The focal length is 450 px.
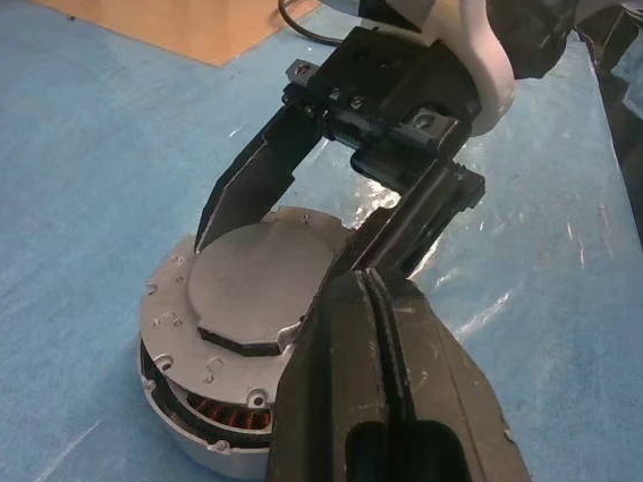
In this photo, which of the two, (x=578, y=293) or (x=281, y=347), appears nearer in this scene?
(x=281, y=347)

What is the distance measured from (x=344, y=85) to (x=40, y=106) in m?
0.250

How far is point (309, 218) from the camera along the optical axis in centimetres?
17.6

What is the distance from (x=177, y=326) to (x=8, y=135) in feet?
0.694

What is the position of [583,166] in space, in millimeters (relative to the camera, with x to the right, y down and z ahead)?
(216, -62, 366)

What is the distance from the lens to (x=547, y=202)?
31.7 centimetres

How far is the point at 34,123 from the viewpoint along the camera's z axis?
281 mm

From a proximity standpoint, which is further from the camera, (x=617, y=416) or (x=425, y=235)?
(x=617, y=416)

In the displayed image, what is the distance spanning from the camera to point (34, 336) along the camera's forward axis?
7.02 inches

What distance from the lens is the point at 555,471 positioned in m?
0.176

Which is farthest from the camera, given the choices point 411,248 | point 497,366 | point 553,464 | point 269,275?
point 497,366

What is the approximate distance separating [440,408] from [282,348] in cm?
8.3

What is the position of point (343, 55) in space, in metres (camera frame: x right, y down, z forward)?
(0.008, -0.064, 0.153)

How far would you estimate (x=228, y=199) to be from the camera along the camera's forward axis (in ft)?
0.537

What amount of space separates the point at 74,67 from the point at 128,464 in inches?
12.31

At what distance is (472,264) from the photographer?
0.256m

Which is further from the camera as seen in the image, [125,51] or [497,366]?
[125,51]

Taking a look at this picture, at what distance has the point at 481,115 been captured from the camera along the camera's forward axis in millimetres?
149

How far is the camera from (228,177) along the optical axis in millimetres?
164

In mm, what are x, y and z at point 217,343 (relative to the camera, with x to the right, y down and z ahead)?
(-33, 33, 141)

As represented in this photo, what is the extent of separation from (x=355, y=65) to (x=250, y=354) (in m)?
0.101

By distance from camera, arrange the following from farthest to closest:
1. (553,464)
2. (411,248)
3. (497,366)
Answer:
(497,366), (553,464), (411,248)
